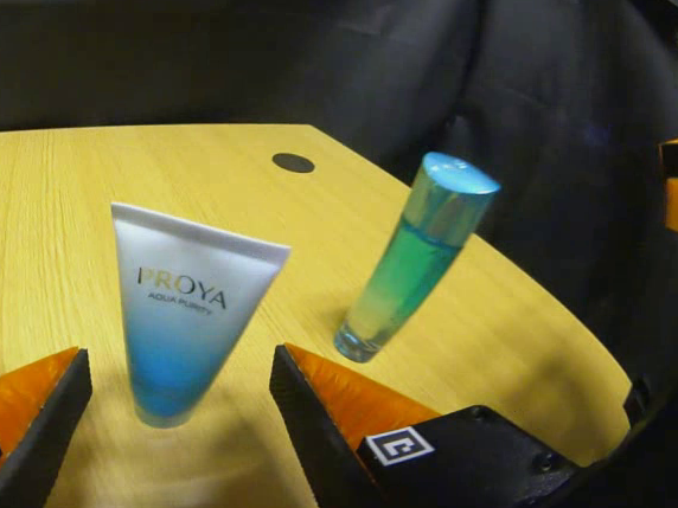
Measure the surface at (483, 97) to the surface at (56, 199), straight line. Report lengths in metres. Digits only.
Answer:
0.777
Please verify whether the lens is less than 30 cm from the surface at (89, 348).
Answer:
yep
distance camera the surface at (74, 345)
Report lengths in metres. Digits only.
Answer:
0.161
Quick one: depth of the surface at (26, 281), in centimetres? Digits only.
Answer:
17.2
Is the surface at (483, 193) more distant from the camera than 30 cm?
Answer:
nope
